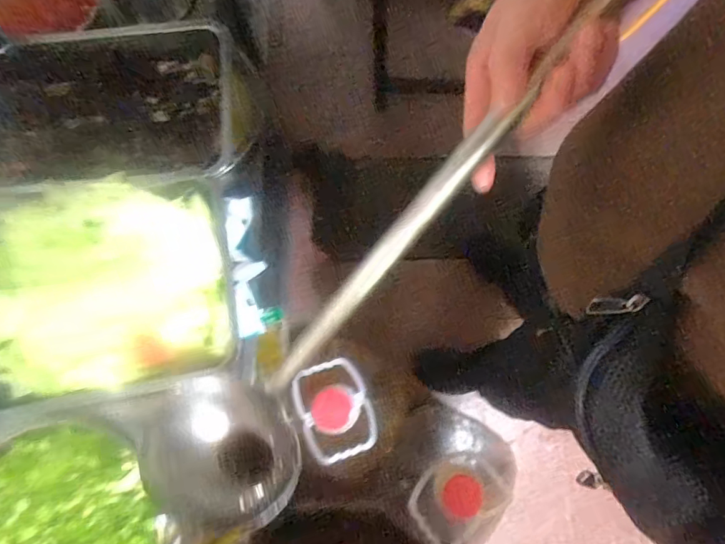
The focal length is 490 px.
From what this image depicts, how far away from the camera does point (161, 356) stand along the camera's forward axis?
1.768 ft

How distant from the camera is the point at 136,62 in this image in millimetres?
622

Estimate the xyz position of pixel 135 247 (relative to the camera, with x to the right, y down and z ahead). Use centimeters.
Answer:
(-25.6, -2.8, 56.2)

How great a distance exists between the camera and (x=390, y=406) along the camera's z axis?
1.03 metres

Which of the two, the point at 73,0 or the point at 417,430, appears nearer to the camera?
the point at 73,0

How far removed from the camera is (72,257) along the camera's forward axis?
1.798ft

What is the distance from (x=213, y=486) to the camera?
38.0 cm

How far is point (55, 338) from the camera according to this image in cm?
52.8

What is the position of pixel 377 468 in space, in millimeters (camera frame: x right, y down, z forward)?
(31, 391, 960)

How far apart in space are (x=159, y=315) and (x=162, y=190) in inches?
5.80

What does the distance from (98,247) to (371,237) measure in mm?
811

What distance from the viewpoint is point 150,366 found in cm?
53.5

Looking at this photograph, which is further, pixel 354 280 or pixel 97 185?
pixel 97 185

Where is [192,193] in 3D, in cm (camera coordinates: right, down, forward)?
(-19.9, -9.1, 58.0)

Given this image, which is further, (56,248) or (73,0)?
(73,0)

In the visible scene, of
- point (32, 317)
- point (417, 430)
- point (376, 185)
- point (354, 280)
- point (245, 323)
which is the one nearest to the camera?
point (354, 280)

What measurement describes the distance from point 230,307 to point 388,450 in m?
0.57

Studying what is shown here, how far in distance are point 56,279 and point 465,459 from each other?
67.9 cm

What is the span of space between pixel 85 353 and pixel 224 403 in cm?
21.8

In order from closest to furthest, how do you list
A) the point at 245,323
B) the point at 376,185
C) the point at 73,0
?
1. the point at 73,0
2. the point at 245,323
3. the point at 376,185

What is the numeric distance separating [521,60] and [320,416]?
2.211 ft

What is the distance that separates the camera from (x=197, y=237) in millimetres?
569

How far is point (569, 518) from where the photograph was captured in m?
1.23
